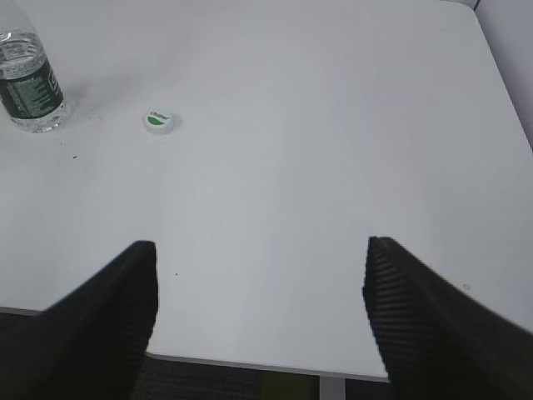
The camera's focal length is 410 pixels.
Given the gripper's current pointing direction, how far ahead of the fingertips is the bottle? 12.6 inches
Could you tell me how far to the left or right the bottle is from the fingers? left by 8.9 inches
